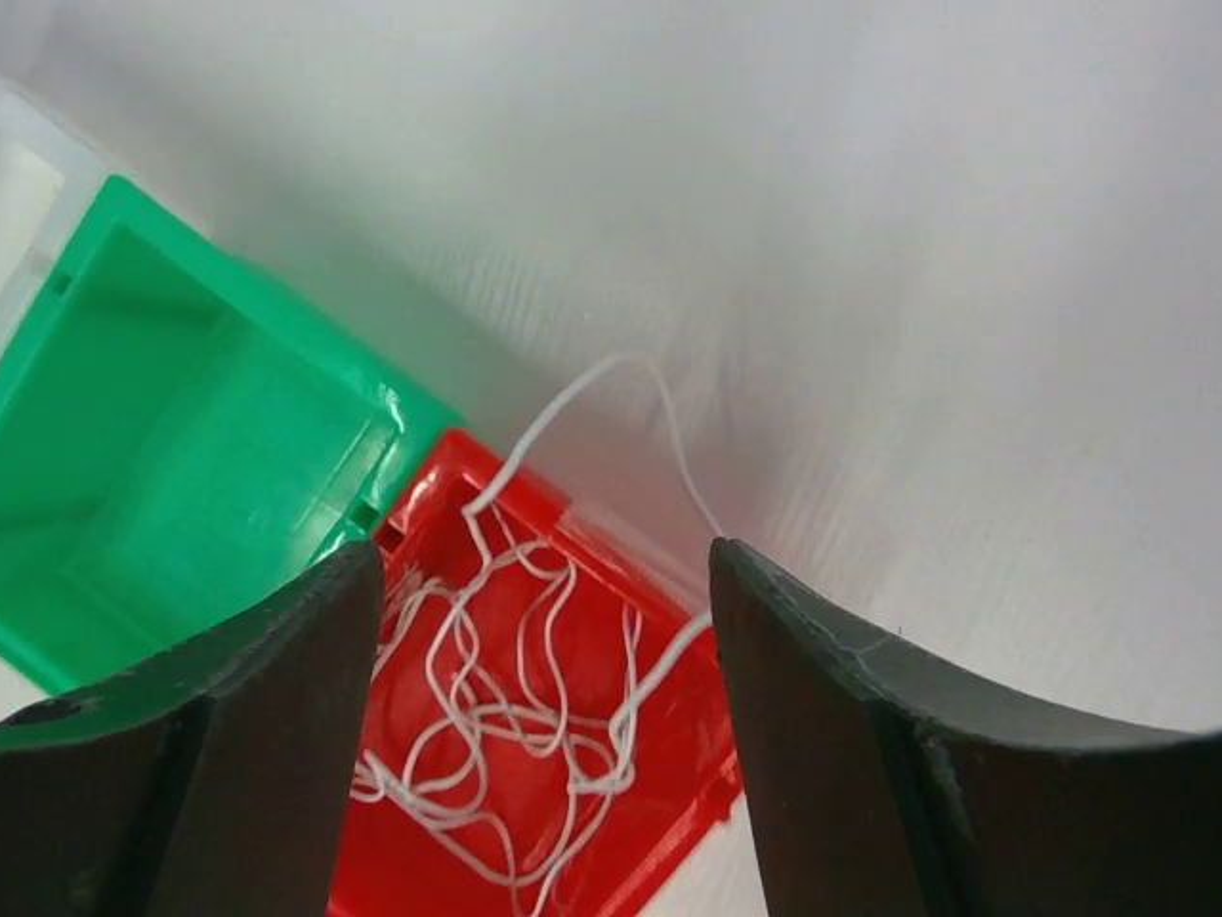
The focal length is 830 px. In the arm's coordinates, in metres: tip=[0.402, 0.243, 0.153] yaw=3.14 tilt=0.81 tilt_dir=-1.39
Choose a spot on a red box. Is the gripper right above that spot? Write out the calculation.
Red box: at (403, 877)
Where the gripper would land: (624, 470)
Gap right in the picture: about -0.079 m
Gap up in the picture: about -0.149 m
Picture right, in the arm's axes = (cos(yaw), sin(yaw)) = (cos(3.14), sin(3.14)) = (-1.000, 0.002)
Picture up, in the arm's axes = (-sin(yaw), cos(yaw)) = (-0.002, -1.000)
Move = gap right * picture right + gap up * picture up = -0.079 * (-1.000, 0.002) + (-0.149) * (-0.002, -1.000) = (0.079, 0.149) m
Target = tip + move = (0.402, 0.243) + (0.079, 0.149) = (0.481, 0.392) m
Length of the move = sqrt(0.079^2 + 0.149^2) = 0.169 m
Lined up (within 0.02 m)? 0.169 >= 0.02, so no
